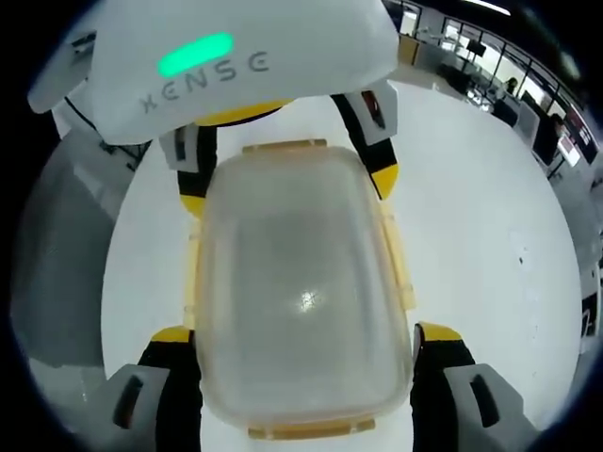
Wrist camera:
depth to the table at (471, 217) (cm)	19.3
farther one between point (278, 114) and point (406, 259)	point (278, 114)
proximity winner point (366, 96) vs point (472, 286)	point (366, 96)
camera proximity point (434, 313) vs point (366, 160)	point (366, 160)
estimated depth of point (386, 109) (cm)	7.9
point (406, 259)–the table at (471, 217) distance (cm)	13.1
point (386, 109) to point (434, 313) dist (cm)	17.3
